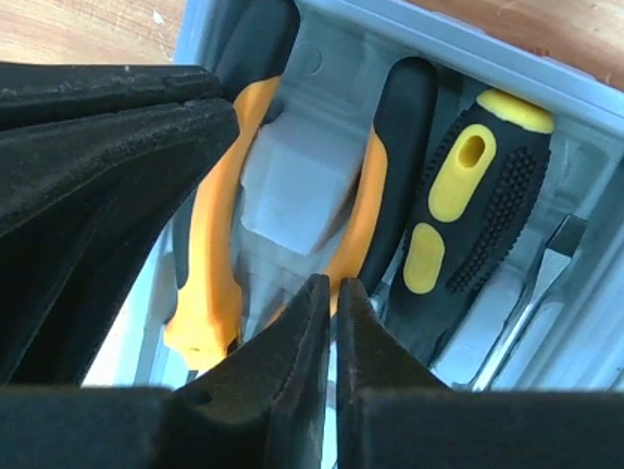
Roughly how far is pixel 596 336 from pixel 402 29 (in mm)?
82

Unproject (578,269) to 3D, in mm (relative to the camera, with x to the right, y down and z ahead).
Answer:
(62, 8, 131)

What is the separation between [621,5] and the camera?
12.2 centimetres

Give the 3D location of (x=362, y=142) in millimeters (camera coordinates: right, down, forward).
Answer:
(13, -23, 146)

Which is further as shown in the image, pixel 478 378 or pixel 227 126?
pixel 478 378

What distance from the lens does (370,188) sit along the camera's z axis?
0.439 feet

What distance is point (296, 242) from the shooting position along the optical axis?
0.507 ft

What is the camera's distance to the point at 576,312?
130 mm

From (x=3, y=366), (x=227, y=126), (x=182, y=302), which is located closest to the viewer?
(x=3, y=366)

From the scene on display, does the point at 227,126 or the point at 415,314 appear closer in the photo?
the point at 227,126

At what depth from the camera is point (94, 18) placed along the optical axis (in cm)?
17.6

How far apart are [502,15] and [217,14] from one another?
0.07 meters

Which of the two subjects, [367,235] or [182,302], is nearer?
[367,235]

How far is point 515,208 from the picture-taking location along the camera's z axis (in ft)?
0.40

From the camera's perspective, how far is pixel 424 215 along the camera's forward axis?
13.0 cm

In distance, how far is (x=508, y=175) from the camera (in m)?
0.12

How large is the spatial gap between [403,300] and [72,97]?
8.7 cm

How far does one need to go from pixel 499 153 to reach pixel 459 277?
0.03 meters

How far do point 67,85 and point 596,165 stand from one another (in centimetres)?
11.2

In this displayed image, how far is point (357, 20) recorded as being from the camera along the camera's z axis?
12.2 cm

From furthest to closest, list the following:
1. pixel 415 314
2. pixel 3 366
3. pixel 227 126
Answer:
pixel 415 314, pixel 227 126, pixel 3 366

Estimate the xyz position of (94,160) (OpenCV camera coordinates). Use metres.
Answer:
(-0.033, -0.011, 0.092)

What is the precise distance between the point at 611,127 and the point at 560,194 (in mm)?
26
